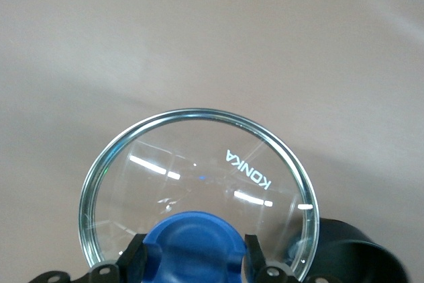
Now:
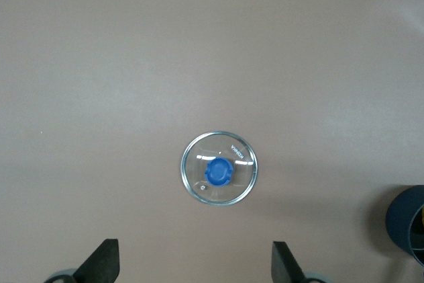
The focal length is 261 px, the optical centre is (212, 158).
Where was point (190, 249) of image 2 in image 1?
[39, 243]
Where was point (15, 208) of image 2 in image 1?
out of view
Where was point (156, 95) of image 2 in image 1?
[10, 35]
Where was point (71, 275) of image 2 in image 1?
on the gripper
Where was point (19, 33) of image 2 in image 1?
out of view
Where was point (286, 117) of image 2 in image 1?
[178, 97]
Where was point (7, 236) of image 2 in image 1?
out of view
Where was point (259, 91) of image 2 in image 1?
[147, 54]
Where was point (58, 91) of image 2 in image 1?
out of view
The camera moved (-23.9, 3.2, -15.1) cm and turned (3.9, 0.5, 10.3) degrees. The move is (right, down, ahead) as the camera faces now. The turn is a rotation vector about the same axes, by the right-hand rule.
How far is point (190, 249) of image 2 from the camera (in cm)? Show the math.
Match in image 1: (39, 243)
Lens distortion: small
Without the rotation = (39, 243) rotated by (-3.9, -0.5, -10.3) degrees = (51, 295)
Parallax in x = 51 − 190 = -139 px
Pixels from centre = 51 − 212 = -161 px
Depth = (focal length × move right − pixels from centre × move ahead) / parallax = (261 × (-23.9) − (-161) × (-15.1)) / (-139) = (-6237.9 − 2431.1) / (-139) = -8669 / (-139) = 62.4 cm
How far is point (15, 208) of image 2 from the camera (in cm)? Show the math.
Match in image 1: out of view, so can't triangulate
Depth by eye ≈ 62.5 cm
